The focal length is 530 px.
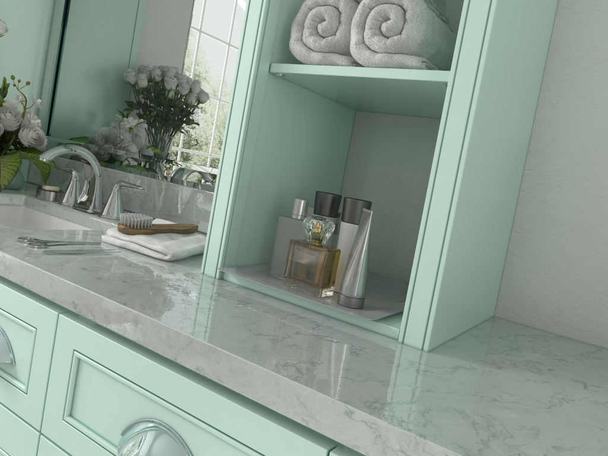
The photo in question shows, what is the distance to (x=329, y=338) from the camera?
81 cm

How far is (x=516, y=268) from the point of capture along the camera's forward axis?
3.85 feet

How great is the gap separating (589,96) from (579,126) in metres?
0.06

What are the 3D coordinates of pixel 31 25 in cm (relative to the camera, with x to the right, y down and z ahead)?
(-110, -73, 213)

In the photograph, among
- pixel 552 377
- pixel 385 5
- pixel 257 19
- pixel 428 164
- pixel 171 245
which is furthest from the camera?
pixel 428 164

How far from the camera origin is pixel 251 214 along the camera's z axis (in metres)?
1.12

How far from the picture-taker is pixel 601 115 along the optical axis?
1.10 m

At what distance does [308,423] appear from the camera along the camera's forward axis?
0.60 m

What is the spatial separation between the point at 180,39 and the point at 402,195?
0.97 meters

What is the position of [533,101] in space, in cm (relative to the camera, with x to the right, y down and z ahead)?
(49, -23, 113)

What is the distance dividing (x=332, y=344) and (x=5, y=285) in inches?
24.9

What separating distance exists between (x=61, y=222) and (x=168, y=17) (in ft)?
2.57

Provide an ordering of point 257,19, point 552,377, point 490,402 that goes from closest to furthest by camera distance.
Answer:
point 490,402, point 552,377, point 257,19

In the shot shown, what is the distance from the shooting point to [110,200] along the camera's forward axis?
64.1 inches

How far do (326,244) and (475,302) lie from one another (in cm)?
32

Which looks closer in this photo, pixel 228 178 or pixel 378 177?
pixel 228 178

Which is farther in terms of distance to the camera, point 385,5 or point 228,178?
point 228,178

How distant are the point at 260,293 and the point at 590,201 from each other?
0.71 meters

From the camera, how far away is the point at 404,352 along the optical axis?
2.64 feet

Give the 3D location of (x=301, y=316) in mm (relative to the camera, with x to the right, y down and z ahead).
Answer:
(-4, 190, 903)

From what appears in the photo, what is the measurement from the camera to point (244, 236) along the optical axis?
3.65ft

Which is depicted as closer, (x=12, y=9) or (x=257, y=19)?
(x=257, y=19)

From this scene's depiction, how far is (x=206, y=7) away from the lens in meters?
1.73
